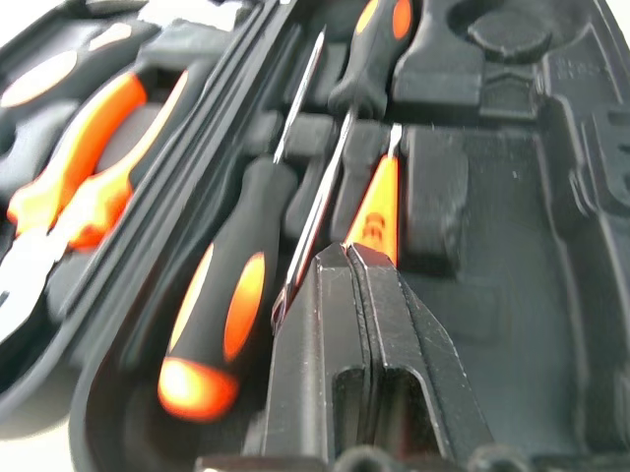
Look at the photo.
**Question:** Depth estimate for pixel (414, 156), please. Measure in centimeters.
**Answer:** 13.0 centimeters

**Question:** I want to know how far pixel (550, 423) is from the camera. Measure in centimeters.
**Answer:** 9.7 centimeters

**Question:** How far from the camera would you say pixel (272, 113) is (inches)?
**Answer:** 6.0 inches

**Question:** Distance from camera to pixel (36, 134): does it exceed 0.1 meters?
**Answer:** yep

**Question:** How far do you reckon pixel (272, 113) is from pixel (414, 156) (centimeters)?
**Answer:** 6.0 centimeters

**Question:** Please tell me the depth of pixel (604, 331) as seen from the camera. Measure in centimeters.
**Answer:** 9.9 centimeters

